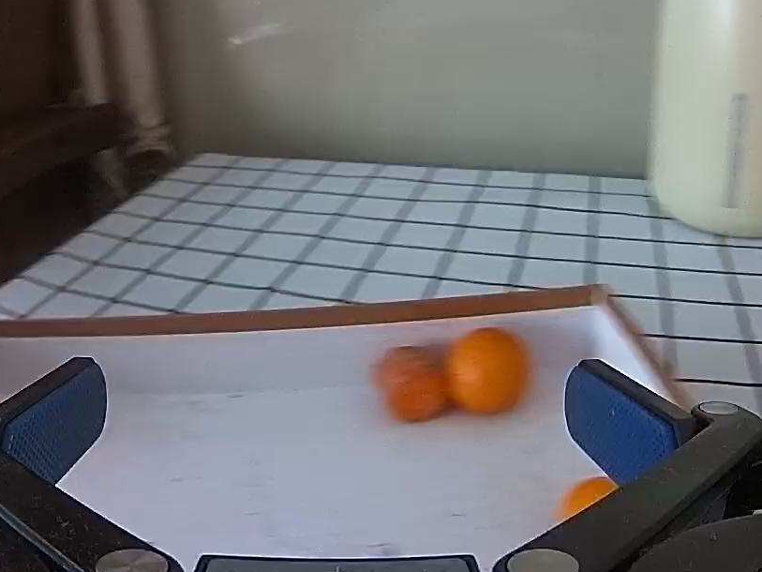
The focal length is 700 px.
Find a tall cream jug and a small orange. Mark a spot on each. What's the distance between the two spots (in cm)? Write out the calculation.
Tall cream jug: pixel (741, 45), depth: about 40.3 cm
Small orange: pixel (486, 362), depth: about 29.7 cm
Difference across the image: about 26.5 cm
Depth difference = 40.3 - 29.7 = 10.6 cm
Distance = sqrt(difference across the image^2 + depth difference^2) = sqrt(26.5^2 + 10.6^2) = 28.5 cm
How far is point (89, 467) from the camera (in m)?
0.286
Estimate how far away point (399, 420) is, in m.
0.307
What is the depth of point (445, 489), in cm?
26.6
